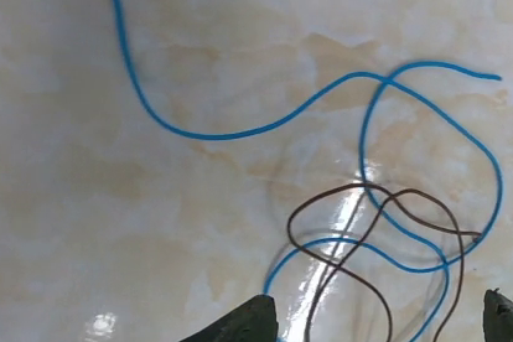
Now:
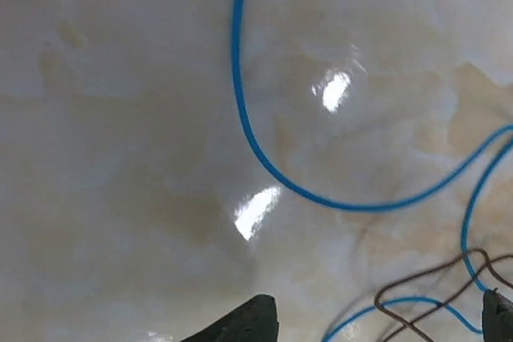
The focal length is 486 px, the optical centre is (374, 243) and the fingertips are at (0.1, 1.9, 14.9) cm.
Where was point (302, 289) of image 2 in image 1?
[231, 239]
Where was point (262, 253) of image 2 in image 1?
[186, 208]
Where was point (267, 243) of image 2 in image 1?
[189, 199]
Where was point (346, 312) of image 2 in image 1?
[277, 260]
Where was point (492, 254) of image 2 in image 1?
[394, 191]
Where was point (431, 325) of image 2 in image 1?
[364, 269]
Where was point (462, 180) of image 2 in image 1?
[345, 130]
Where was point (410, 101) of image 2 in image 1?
[274, 69]
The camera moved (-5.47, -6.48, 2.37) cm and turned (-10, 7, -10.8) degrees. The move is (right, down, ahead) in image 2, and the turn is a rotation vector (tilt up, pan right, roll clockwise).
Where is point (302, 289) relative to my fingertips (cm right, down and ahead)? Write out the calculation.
In image 1: (231, 239)
Lens distortion: small
Corrected for the turn = (231, 239) rotated by (10, -7, 10.8) degrees = (172, 117)
Parallax in y = 117 - 289 = -172 px
Pixels from centre = 117 - 243 = -126 px
Depth = (focal length × move down - pixels from centre × move ahead) / parallax = (486 × (-6.48) - (-126) × 2.37) / (-172) = (-3149.28 - (-298.62)) / (-172) = -2850.66 / (-172) = 16.6 cm
Right of the camera = (x - centre x) × depth / focal length = (302 - 374) × 16.6 / 486 = -2.5 cm
Down from the camera = (y - centre y) × depth / focal length = (289 - 243) × 16.6 / 486 = 1.6 cm
From the fingertips = (right, down, depth) - fingertips = (-2.5, 1.6, 16.6) - (0.1, 1.9, 14.9) = (-2.6, -0.3, 1.7) cm
Between the fingers? maybe
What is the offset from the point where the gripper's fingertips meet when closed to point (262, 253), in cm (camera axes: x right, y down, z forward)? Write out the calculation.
In image 1: (186, 208)
Lens distortion: small
Corrected for the turn = (186, 208) rotated by (10, -7, 10.8) degrees = (125, 72)
Parallax in y = 72 - 253 = -181 px
Pixels from centre = 72 - 243 = -171 px
Depth = (focal length × move down - pixels from centre × move ahead) / parallax = (486 × (-6.48) - (-171) × 2.37) / (-181) = (-3149.28 - (-405.27)) / (-181) = -2744.01 / (-181) = 15.2 cm
Right of the camera = (x - centre x) × depth / focal length = (262 - 374) × 15.2 / 486 = -3.5 cm
Down from the camera = (y - centre y) × depth / focal length = (253 - 243) × 15.2 / 486 = 0.3 cm
From the fingertips = (right, down, depth) - fingertips = (-3.5, 0.3, 15.2) - (0.1, 1.9, 14.9) = (-3.6, -1.6, 0.3) cm
Between the fingers? maybe
